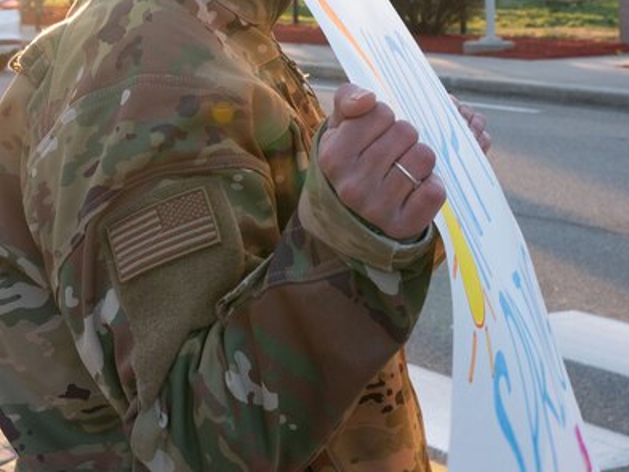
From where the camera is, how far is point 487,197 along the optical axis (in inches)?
70.2

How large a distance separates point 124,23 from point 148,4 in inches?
1.3

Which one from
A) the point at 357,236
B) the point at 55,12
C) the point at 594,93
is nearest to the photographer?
the point at 357,236

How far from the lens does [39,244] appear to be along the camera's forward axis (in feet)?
5.78

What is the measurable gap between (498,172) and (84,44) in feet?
34.0

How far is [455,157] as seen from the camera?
1730 mm

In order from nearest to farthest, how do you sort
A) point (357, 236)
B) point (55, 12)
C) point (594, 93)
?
1. point (357, 236)
2. point (594, 93)
3. point (55, 12)

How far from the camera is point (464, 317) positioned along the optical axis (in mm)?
1511

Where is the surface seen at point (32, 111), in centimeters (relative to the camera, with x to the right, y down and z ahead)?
(-31, -13, 181)

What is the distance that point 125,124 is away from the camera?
158 cm

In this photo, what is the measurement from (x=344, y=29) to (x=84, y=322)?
1.24 ft

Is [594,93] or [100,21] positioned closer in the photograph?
[100,21]

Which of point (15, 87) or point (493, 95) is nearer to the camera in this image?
point (15, 87)

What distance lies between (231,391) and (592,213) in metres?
9.01

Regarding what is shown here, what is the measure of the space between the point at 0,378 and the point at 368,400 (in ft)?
1.35

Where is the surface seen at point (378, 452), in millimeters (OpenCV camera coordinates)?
(68, 232, 1833)

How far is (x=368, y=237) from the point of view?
1.49 meters

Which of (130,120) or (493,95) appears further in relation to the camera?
(493,95)

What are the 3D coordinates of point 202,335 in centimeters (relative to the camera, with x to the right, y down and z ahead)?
(-10, 9, 157)

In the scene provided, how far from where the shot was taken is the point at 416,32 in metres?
25.3

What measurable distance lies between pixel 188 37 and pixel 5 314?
407 millimetres

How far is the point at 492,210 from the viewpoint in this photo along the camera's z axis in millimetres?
1769

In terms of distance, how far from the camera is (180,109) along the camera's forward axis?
1.58 metres
